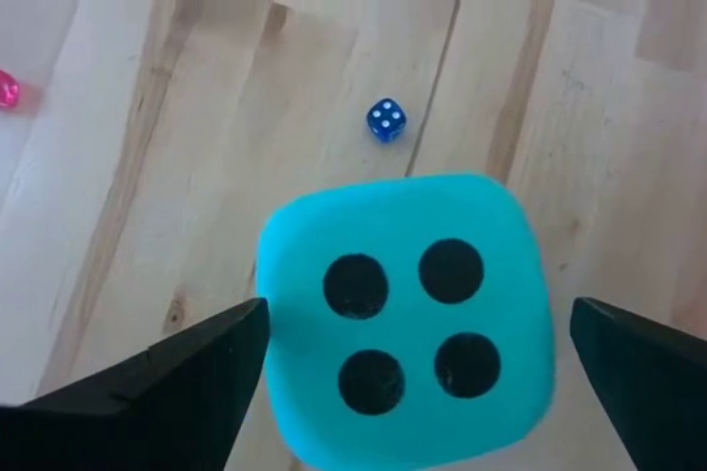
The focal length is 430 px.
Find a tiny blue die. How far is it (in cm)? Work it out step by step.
Location: (386, 117)
Edges: (373, 106), (400, 133)
Size in pixels = sqrt((400 - 373)**2 + (133 - 106)**2) = 38 px
Physical size ~ 1.6 cm
Depth = focal length * physical size / size in pixels = 430 * 1.6 / 38 = 18.1 cm
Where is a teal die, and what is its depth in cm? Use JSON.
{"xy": [401, 285], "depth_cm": 11.4}
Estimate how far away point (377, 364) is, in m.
0.112
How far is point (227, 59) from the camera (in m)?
0.199
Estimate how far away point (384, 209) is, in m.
0.117
